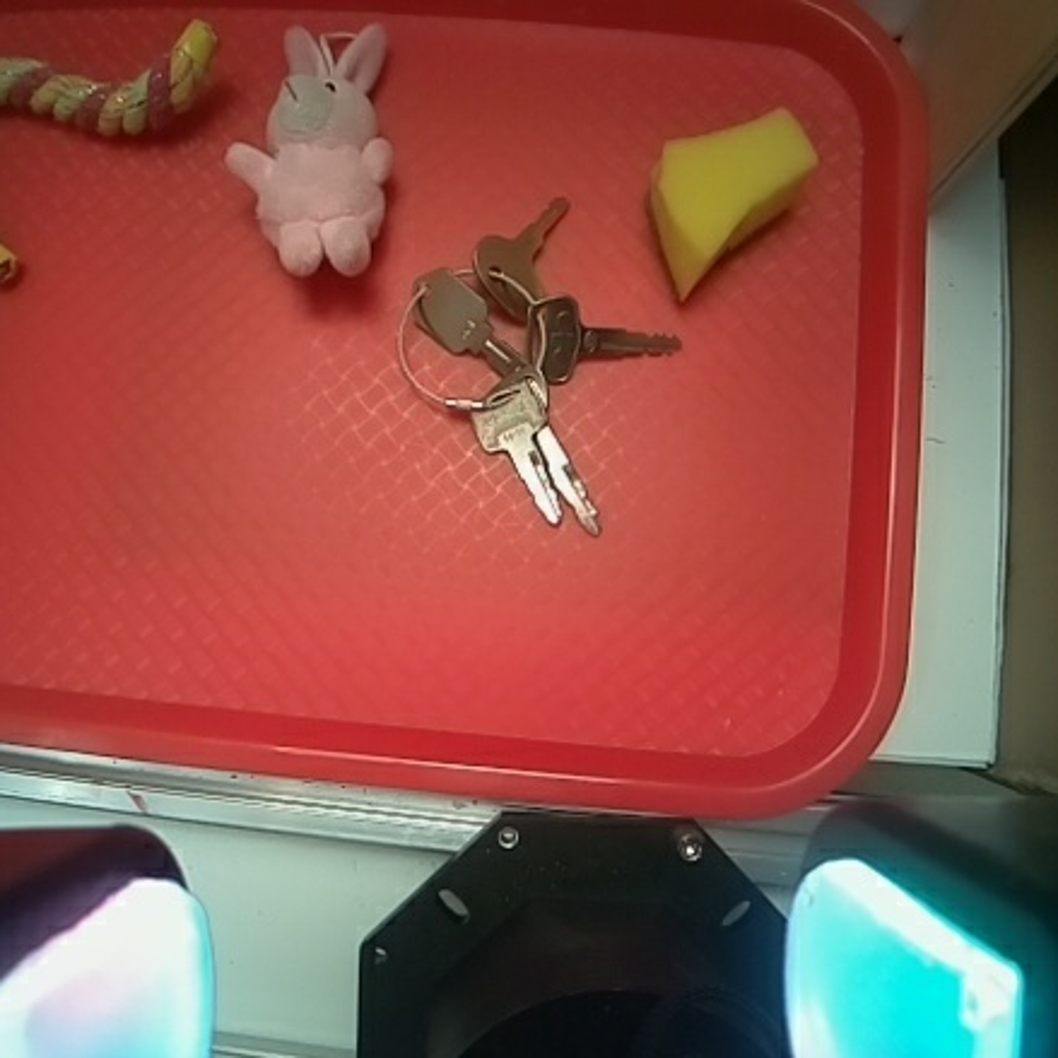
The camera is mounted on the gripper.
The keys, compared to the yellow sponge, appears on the left side in the image.
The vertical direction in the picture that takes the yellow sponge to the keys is down.
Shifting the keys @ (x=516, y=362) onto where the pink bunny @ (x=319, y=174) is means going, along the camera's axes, 67 millimeters left, 58 millimeters up and 20 millimeters back.
